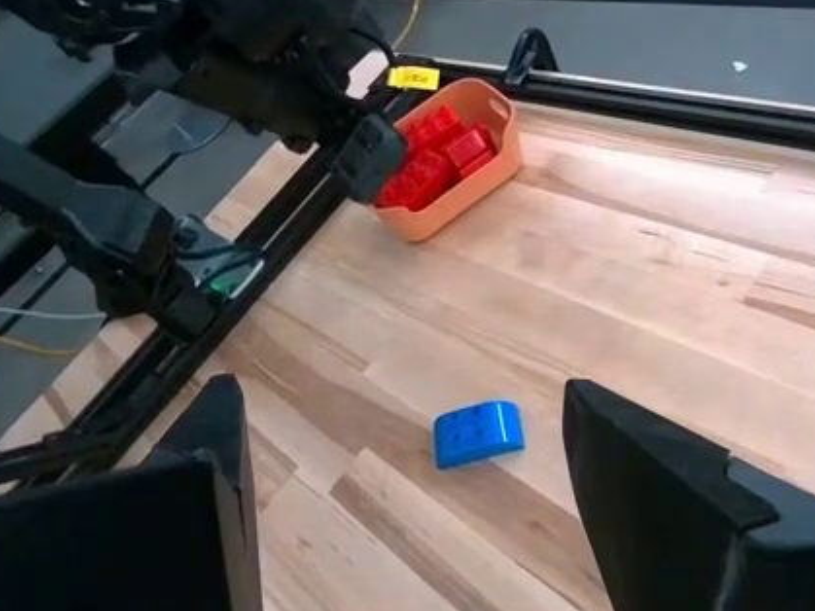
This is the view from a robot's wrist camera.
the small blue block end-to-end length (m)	0.060
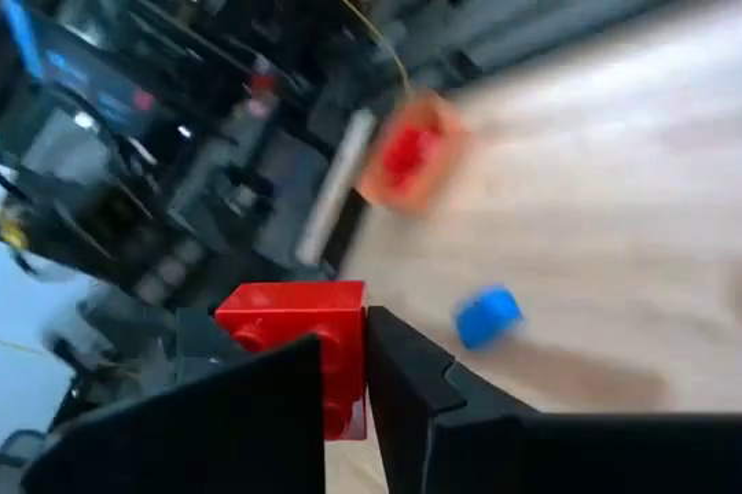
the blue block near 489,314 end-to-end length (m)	0.061
